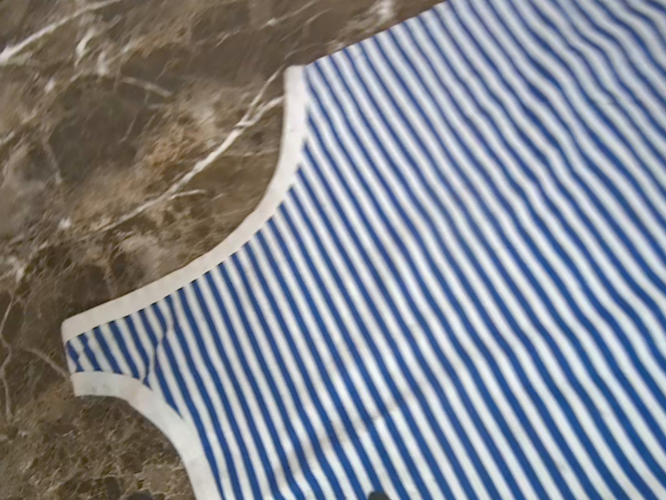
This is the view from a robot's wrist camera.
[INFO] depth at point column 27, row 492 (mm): 209
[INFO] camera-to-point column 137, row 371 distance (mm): 225
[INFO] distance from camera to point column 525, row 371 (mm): 223
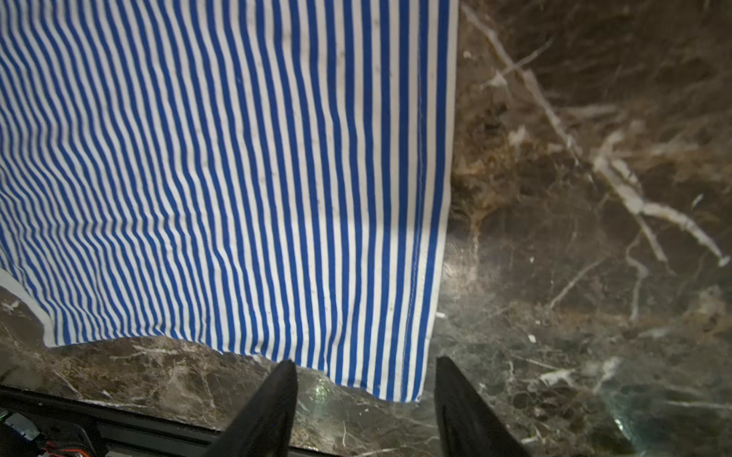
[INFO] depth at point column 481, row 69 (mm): 122
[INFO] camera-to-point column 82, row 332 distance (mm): 237
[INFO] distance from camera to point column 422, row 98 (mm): 130
